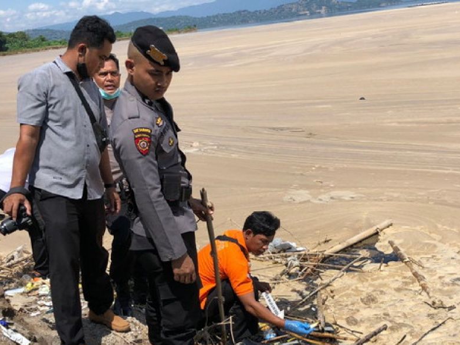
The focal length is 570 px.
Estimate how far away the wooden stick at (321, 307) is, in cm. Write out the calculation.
Opposite edges: (318, 291), (322, 329)
Actual size ≈ 31.7 cm
Size in the image = √((322 - 318)² + (329 - 291)²) = 38 px
Depth = focal length × actual size / size in the image = 570 × 31.7 / 38 = 475.5 cm
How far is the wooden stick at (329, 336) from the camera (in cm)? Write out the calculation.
Opposite edges: (309, 334), (350, 338)
Actual size ≈ 31.4 cm
Size in the image = √((350 - 309)² + (338 - 334)²) = 41 px
Depth = focal length × actual size / size in the image = 570 × 31.4 / 41 = 436.5 cm
